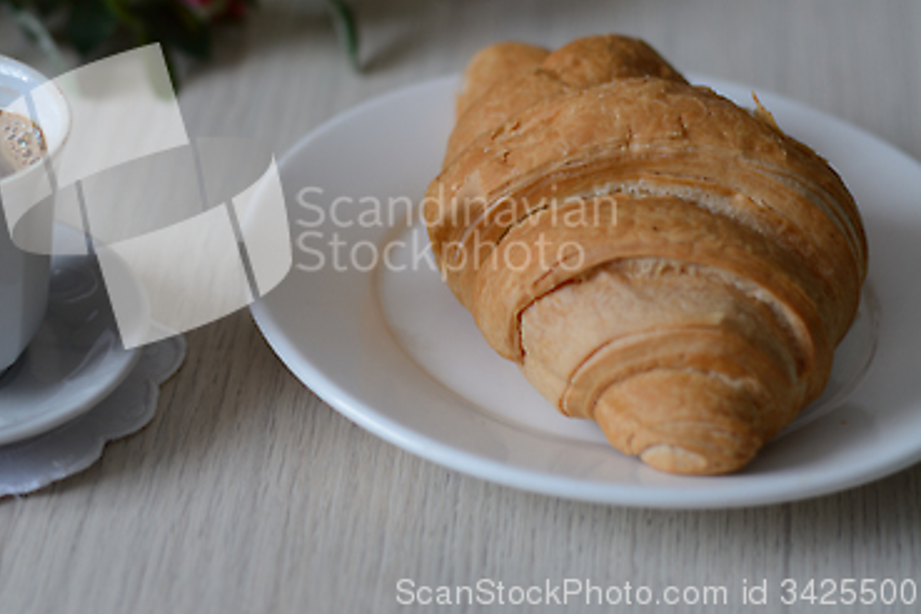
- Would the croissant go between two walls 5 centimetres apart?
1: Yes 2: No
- 2
